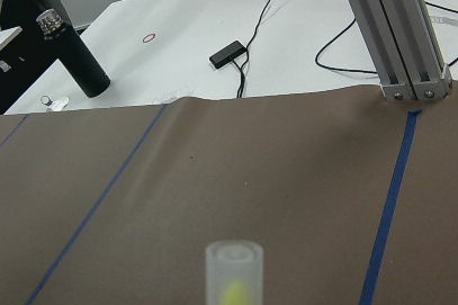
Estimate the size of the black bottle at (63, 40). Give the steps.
Actual size ≈ 23.3 cm
Edges: (43, 12), (101, 92)
Size in the image = √((101 − 43)² + (92 − 12)²) = 99 px
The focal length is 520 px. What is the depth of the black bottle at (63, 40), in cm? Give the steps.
Depth = focal length × actual size / size in the image = 520 × 23.3 / 99 = 122.4 cm
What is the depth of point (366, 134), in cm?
57.3
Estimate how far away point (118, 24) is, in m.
1.604
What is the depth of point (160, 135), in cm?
78.2
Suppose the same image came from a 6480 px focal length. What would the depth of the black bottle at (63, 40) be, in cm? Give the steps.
Depth = focal length × actual size / size in the image = 6480 × 23.3 / 99 = 1525.1 cm
